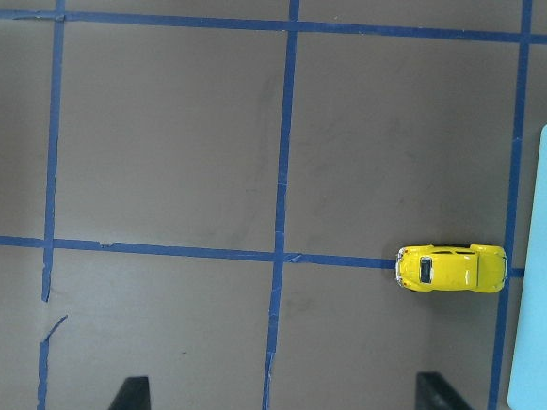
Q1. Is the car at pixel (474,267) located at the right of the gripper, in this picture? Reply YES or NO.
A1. YES.

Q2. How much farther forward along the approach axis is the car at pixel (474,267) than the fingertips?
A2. 257 millimetres from the fingertips.

